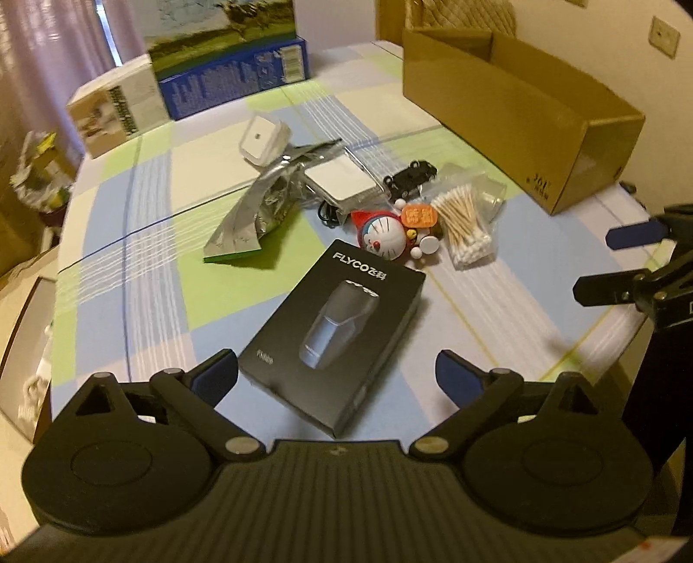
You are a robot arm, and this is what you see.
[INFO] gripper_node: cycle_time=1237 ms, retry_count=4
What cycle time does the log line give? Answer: 1237 ms
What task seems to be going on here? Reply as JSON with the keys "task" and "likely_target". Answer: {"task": "picking up an item from the table, perhaps to pack it in the open cardboard box", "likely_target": "black FLYCO box"}
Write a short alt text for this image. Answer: A robot gripper hovers over a cluttered table with a checked cloth, boxes and small items.
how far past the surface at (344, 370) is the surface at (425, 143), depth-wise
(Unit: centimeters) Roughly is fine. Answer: 22 cm
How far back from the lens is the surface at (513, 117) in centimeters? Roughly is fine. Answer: 31 cm
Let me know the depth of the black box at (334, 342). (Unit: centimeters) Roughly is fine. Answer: 21 cm
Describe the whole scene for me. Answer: A black two-fingered gripper reaches over a table covered with a pastel checked cloth. On the table are a black FLYCO box, a silver pouch, a small cartoon-like figure, a bag of cotton swabs and other small items. An open cardboard box stands toward the back right, and part of another black gripper shows at the right edge.
